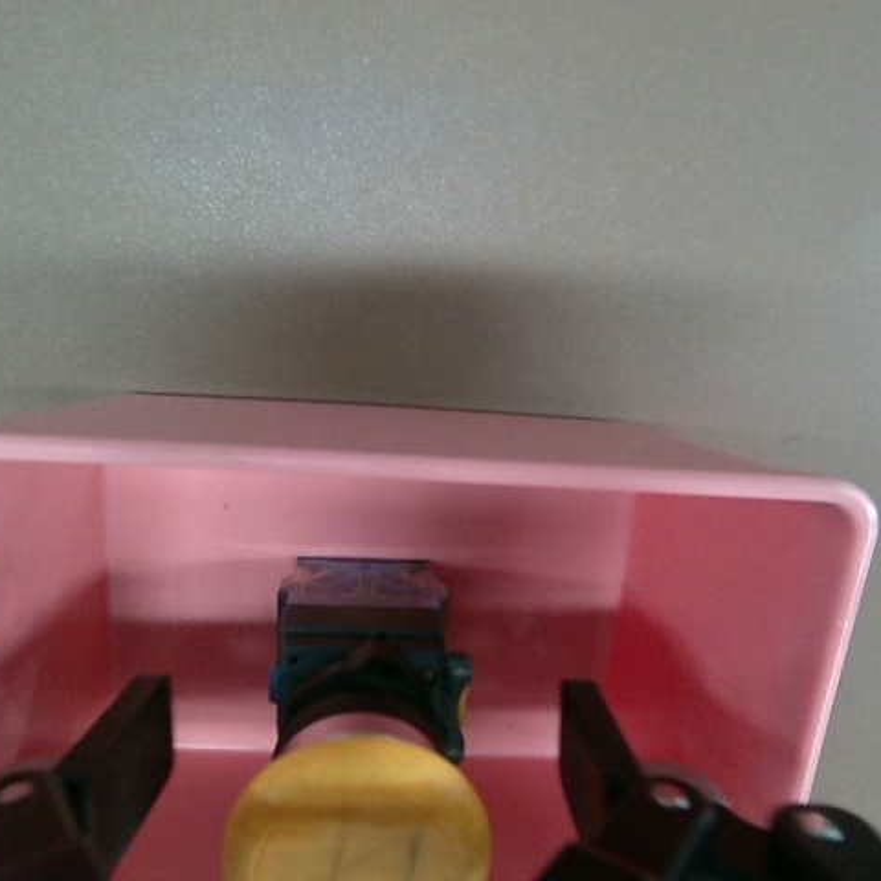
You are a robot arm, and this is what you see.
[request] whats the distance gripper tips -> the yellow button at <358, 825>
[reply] 2.6 in.
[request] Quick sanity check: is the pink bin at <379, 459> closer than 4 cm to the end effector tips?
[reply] Nope.
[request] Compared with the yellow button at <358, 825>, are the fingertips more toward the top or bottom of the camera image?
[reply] Top.
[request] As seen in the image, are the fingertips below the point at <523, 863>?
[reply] Nope.
